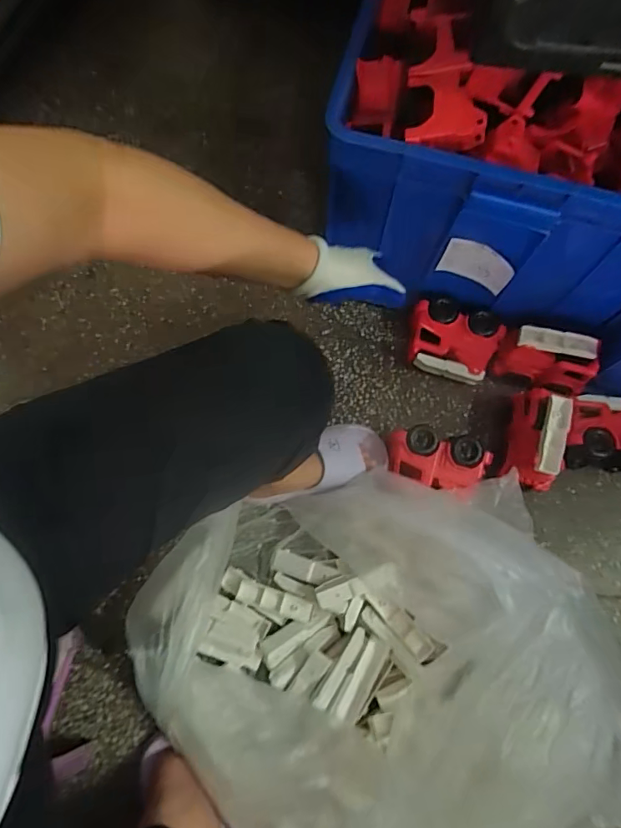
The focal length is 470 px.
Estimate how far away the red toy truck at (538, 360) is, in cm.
77.4
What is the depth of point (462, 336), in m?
0.772
